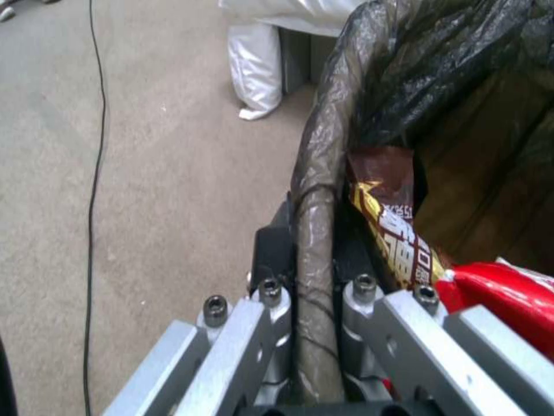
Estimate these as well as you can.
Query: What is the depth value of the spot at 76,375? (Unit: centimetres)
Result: 48.4 centimetres
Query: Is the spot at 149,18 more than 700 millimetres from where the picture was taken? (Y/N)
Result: Y
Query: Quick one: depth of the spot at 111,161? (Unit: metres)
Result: 0.777 metres
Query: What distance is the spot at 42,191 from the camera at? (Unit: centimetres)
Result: 71.3 centimetres
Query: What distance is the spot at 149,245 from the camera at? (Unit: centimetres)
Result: 63.0 centimetres
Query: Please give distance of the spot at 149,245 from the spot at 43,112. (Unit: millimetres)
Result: 612 millimetres
